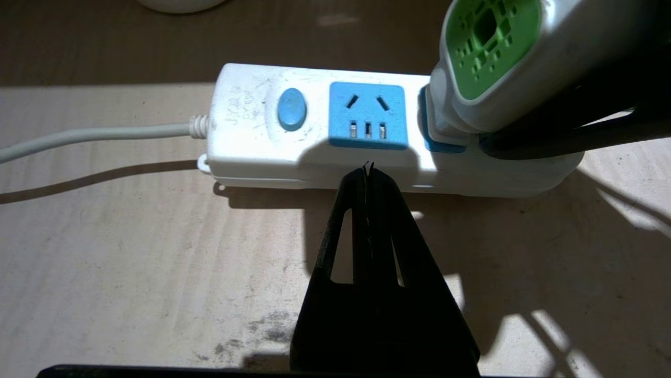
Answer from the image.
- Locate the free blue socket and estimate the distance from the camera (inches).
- (367,115), 5.2 inches
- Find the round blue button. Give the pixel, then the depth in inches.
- (292,108), 5.3 inches
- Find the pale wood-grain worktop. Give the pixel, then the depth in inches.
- (157,262), 6.6 inches
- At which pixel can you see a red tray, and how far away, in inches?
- The camera can't see the red tray from here.
